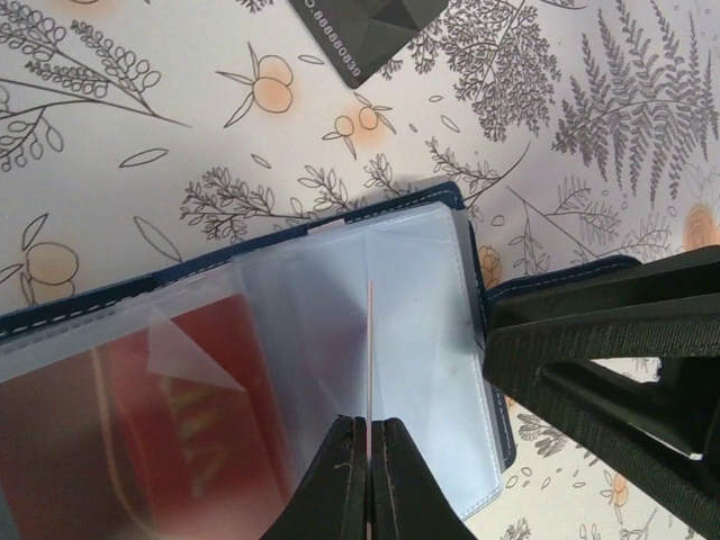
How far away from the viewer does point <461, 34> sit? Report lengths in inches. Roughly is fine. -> Approximately 6 inches
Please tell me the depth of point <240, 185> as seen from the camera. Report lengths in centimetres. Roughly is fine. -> Approximately 12 centimetres
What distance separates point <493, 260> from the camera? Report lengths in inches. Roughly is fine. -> Approximately 7 inches
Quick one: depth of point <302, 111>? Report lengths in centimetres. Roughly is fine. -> Approximately 13 centimetres
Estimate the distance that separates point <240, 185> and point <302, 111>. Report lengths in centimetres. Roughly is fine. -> Approximately 3 centimetres
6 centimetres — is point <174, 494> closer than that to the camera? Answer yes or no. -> No
